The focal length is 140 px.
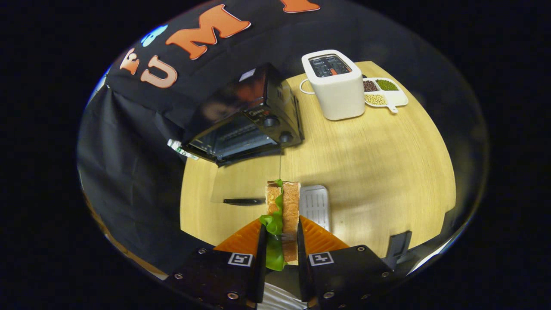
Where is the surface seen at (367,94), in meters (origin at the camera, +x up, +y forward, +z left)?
(0.232, 0.318, -0.266)

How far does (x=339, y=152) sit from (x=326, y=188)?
10.7cm

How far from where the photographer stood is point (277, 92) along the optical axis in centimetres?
29.2

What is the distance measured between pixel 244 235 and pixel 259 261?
0.036m

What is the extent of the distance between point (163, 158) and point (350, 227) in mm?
1165

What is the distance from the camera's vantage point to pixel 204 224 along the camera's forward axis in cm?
47.4

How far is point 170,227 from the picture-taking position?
653mm

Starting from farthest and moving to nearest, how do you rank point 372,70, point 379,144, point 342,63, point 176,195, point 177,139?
point 177,139
point 176,195
point 372,70
point 379,144
point 342,63

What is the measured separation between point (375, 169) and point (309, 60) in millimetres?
369

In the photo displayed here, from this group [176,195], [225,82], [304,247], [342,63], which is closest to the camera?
[304,247]

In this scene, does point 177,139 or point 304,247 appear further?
point 177,139

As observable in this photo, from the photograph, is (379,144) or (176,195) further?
(176,195)

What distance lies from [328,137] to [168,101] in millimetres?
1044

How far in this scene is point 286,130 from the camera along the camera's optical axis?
0.314 metres

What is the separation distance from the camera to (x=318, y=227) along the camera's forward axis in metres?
0.109

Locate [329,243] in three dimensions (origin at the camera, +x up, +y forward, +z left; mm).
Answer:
(-68, 80, -36)

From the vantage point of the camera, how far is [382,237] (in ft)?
0.685

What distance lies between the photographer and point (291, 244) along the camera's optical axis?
11.7cm

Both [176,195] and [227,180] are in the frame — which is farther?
[176,195]

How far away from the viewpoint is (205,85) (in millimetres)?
595

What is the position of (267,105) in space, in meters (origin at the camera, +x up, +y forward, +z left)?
(0.114, 0.233, 0.021)

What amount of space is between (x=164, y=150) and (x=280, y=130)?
99.7 cm

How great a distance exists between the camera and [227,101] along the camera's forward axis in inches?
11.59
